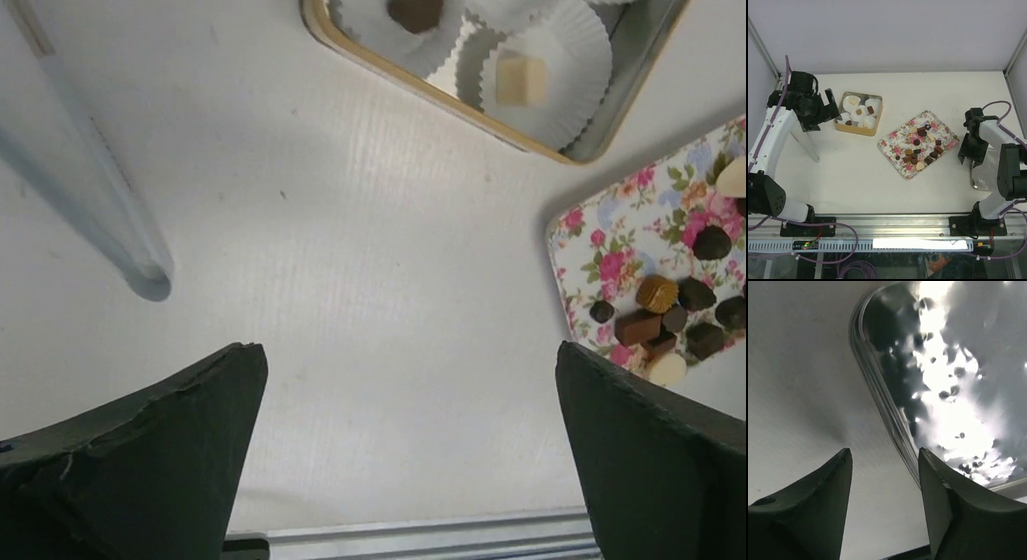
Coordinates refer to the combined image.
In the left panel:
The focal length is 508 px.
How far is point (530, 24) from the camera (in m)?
0.279
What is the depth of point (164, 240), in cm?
29.3
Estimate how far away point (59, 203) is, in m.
0.269
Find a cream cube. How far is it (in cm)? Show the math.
Pixel: (521, 80)
Opposite edges: (521, 55), (521, 106)
Apparent size = 106 - 55 = 51 px
Actual size ~ 2.8 cm
Distance from the camera = focal length * actual size / apparent size = 508 * 2.8 / 51 = 27.9 cm
